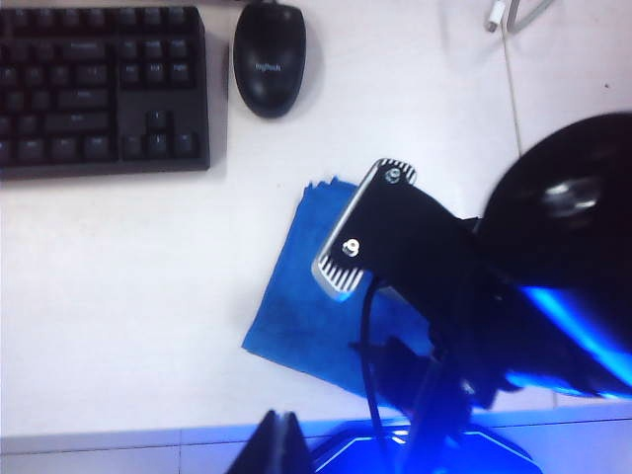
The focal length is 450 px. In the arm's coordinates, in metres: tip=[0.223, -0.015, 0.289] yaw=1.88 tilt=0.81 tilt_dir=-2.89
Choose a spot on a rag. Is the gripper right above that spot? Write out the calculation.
Rag: at (296, 315)
Spot straight below the gripper: (290, 387)
Error right in the picture ≈ 0.003 m
Error up in the picture ≈ 0.055 m
Picture right, in the arm's axes = (cos(yaw), sin(yaw)) = (cos(1.88), sin(1.88)) = (-0.304, 0.953)
Picture up, in the arm's axes = (-sin(yaw), cos(yaw)) = (-0.953, -0.304)
Move = error right × picture right + error up × picture up = 0.003 × (-0.304, 0.953) + 0.055 × (-0.953, -0.304) = (-0.053, -0.014) m
New position = tip + move = (0.223, -0.015) + (-0.053, -0.014) = (0.170, -0.029) m
Length of the move = √((-0.053)² + (-0.014)²) = 0.055 m
Lined up (within 0.02 m)? 0.055 ≥ 0.02, so no
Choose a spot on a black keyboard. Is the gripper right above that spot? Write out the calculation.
Black keyboard: at (99, 90)
Spot straight below the gripper: (290, 387)
Error right in the picture ≈ -0.160 m
Error up in the picture ≈ 0.220 m
Picture right, in the arm's axes = (cos(yaw), sin(yaw)) = (cos(1.88), sin(1.88)) = (-0.304, 0.953)
Picture up, in the arm's axes = (-sin(yaw), cos(yaw)) = (-0.953, -0.304)
Move = error right × picture right + error up × picture up = -0.160 × (-0.304, 0.953) + 0.220 × (-0.953, -0.304) = (-0.161, -0.219) m
New position = tip + move = (0.223, -0.015) + (-0.161, -0.219) = (0.062, -0.234) m
Length of the move = √((-0.161)² + (-0.219)²) = 0.272 m
Lined up (within 0.02 m)? 0.272 ≥ 0.02, so no
